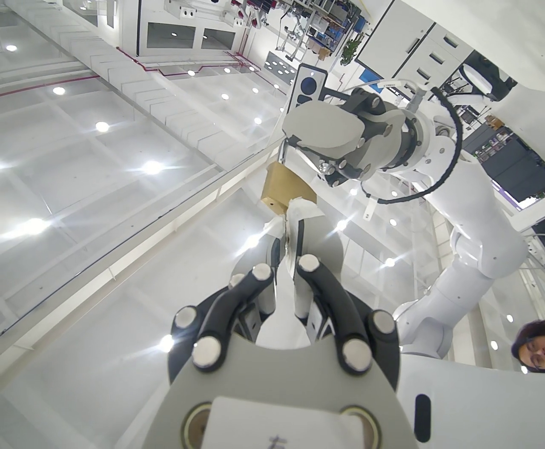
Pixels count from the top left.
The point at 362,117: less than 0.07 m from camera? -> No
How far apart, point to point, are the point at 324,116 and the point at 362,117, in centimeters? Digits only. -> 3.4
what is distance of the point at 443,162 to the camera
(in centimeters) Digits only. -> 24.6
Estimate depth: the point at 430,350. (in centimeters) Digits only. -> 47.3
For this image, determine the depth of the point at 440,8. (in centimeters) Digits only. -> 27.4
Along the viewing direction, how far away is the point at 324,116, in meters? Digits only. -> 0.149
